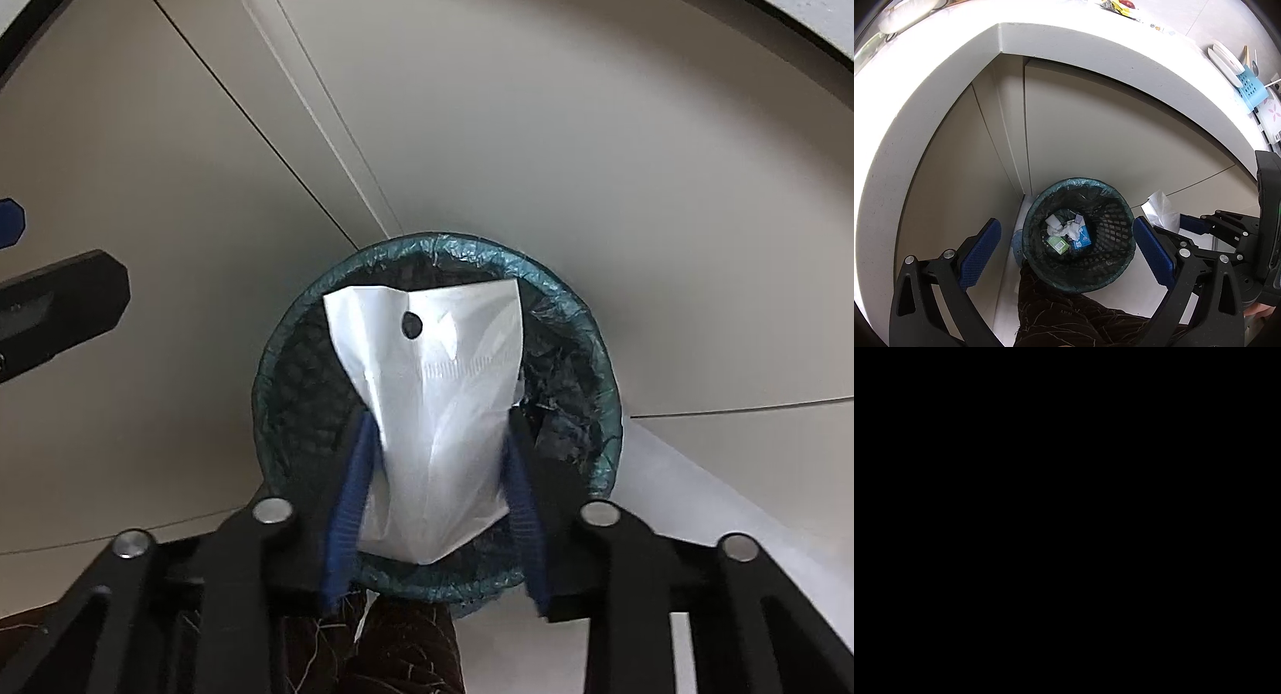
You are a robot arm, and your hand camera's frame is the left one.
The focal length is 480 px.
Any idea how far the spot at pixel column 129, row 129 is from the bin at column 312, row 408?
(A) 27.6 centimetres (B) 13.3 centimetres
A
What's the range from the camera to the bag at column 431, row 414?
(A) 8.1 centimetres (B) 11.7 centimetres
B
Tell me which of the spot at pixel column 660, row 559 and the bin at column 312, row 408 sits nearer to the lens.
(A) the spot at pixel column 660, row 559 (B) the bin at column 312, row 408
A
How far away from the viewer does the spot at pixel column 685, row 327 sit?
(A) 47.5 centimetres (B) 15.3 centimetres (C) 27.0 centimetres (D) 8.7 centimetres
C
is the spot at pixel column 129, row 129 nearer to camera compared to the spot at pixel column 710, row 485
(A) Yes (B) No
A
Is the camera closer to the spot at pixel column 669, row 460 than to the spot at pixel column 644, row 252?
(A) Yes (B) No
B
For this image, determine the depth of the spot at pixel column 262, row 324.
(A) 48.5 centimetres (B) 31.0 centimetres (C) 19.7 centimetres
A
